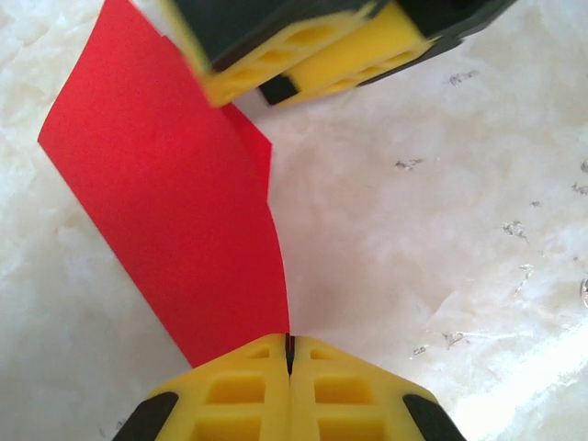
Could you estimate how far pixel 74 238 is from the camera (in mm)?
186

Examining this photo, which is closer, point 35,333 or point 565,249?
point 565,249

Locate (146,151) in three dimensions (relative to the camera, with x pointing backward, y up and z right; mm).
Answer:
(-188, 38, -74)

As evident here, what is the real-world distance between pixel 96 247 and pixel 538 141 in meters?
0.222

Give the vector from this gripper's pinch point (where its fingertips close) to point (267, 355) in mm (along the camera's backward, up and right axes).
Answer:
(13, 5, -5)

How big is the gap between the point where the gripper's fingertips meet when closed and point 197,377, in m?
0.031

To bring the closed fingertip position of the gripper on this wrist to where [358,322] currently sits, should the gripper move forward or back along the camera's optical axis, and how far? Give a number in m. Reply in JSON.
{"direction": "forward", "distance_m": 0.067}

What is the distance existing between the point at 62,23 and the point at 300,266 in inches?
8.14

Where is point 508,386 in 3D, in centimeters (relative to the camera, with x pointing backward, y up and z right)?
(-14.8, -6.7, 9.1)

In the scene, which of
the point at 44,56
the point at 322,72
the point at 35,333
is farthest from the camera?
the point at 44,56

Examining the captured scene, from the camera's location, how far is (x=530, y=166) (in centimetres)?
16.6

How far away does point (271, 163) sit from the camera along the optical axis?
0.182m

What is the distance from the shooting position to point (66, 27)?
0.708 feet

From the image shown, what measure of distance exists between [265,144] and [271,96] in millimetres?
44

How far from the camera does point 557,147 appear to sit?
166 millimetres

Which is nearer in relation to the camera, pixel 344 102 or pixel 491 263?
pixel 491 263

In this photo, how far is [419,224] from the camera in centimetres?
16.7

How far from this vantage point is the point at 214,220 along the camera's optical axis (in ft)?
0.575

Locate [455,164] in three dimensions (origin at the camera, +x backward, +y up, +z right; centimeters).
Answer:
(-17.0, 2.8, 7.9)

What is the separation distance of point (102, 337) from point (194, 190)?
0.274 feet

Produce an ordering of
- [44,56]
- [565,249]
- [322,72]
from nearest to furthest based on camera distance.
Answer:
[322,72]
[565,249]
[44,56]

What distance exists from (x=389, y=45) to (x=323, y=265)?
95 millimetres

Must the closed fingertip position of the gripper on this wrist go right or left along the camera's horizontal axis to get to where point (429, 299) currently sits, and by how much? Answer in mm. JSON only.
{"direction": "right", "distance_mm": 62}

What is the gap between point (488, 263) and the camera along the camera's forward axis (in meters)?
0.159

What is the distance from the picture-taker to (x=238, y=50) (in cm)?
7.9

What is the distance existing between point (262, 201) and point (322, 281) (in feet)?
0.156
